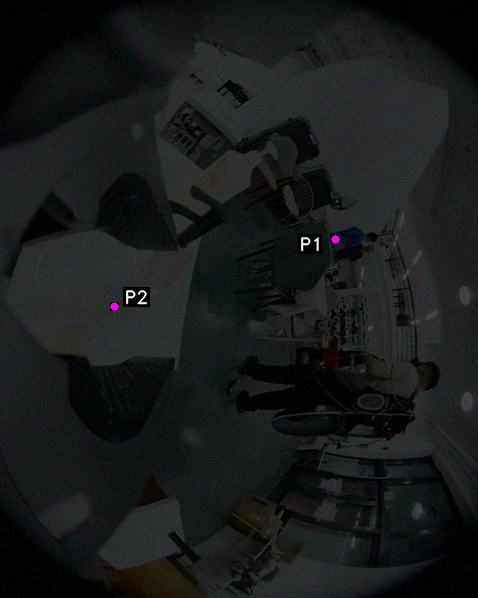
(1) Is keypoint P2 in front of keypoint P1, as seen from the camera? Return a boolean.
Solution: true
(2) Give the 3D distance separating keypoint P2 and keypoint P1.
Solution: 296.3 centimetres
